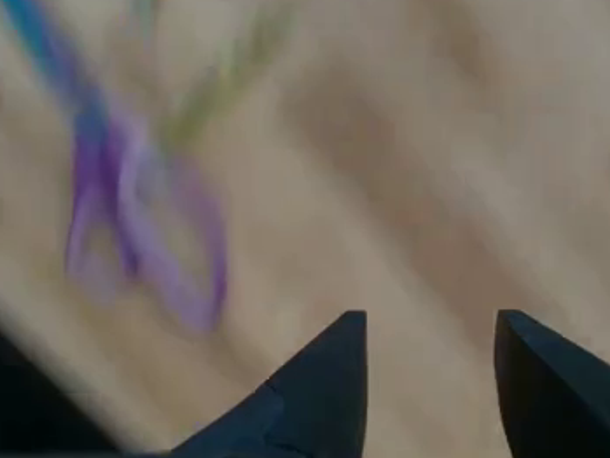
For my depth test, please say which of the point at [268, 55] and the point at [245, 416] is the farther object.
The point at [268, 55].
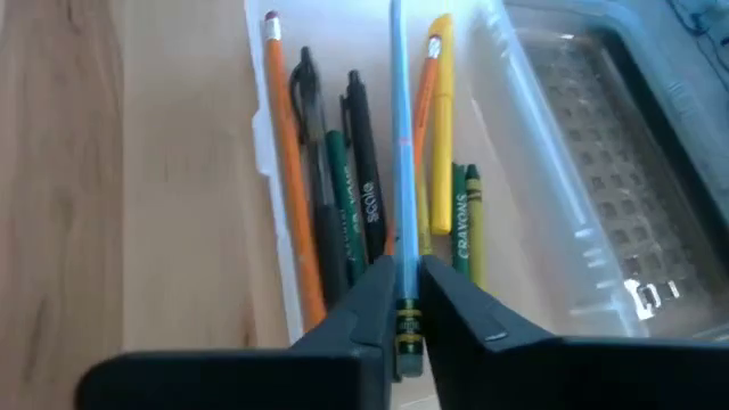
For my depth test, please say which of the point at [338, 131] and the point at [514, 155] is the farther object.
The point at [514, 155].
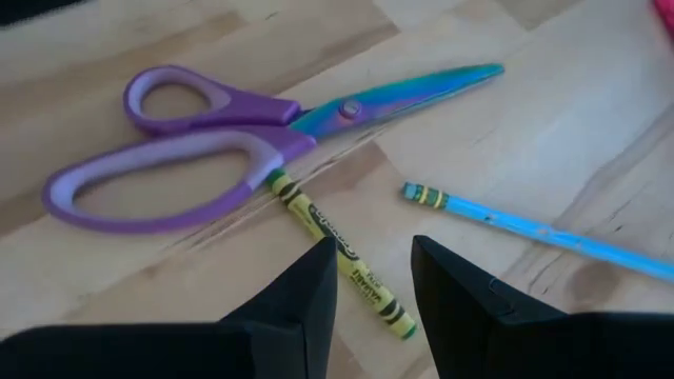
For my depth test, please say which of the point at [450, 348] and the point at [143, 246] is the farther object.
The point at [143, 246].
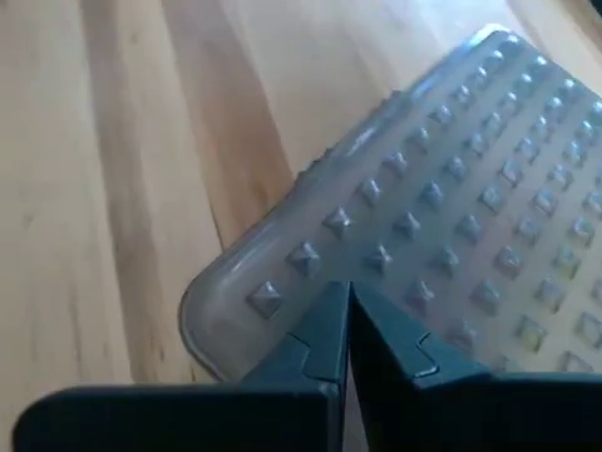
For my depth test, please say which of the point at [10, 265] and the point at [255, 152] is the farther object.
The point at [255, 152].
